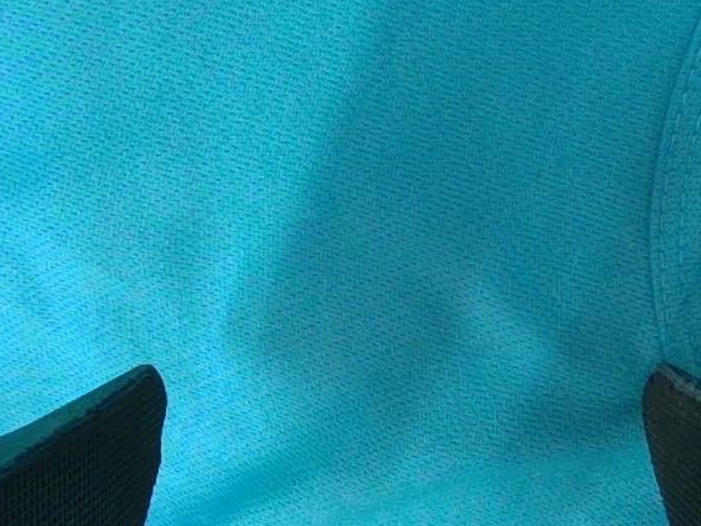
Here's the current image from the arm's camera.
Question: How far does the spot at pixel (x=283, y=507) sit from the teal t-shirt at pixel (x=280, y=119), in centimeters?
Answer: 9.0 centimeters

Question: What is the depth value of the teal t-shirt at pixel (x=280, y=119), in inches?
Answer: 5.7 inches

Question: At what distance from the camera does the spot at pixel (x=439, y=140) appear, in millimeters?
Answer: 138 millimeters

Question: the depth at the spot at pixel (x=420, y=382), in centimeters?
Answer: 16.0 centimeters

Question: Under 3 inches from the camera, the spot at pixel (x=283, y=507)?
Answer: no

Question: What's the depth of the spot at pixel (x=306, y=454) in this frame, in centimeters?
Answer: 17.5 centimeters

